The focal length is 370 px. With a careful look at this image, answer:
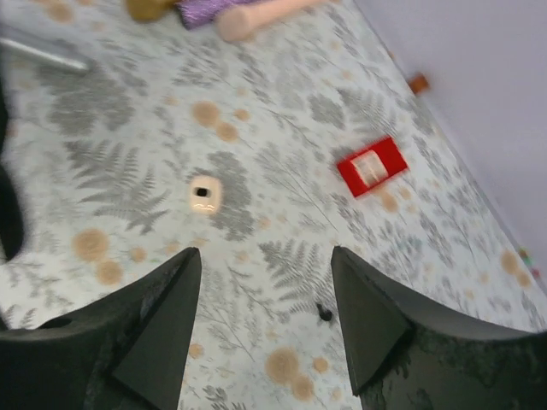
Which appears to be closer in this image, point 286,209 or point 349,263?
point 349,263

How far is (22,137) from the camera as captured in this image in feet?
1.483

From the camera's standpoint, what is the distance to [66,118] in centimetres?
47.4

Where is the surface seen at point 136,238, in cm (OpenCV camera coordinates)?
(-17.5, 4.3, 46.7)

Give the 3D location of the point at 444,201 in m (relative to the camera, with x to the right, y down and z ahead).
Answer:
(0.294, -0.006, 0.640)

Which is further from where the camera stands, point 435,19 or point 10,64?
point 435,19

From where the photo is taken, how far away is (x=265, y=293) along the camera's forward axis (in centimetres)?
50.3

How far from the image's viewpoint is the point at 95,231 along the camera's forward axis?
0.453 meters

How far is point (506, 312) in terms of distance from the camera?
62.6cm

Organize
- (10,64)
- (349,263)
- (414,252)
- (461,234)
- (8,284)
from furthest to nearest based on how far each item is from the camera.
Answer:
1. (461,234)
2. (414,252)
3. (10,64)
4. (8,284)
5. (349,263)

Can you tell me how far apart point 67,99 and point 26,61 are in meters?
0.072

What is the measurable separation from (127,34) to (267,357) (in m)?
0.492

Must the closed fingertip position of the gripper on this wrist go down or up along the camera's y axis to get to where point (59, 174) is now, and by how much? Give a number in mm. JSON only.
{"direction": "up", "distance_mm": 58}

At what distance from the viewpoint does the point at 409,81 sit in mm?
680

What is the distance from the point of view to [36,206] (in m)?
0.439

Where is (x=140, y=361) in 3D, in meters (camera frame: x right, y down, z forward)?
(-0.030, 0.035, 0.082)

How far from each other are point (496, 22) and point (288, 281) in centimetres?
47.6

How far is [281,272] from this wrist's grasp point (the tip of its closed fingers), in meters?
0.376

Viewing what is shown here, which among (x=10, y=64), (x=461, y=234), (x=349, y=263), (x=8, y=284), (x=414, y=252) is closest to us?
(x=349, y=263)

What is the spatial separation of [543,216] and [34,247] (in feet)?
2.503

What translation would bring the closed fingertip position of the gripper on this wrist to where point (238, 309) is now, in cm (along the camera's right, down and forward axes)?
(-4.4, 11.8, 33.7)

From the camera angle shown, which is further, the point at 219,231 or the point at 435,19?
the point at 435,19

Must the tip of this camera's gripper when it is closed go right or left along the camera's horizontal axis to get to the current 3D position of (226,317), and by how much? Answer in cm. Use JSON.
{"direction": "left", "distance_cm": 5.9}

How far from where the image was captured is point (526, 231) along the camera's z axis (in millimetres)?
664

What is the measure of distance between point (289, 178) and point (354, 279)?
0.447m

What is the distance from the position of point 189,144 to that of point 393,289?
460 mm

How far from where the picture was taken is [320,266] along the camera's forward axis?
1.763 feet
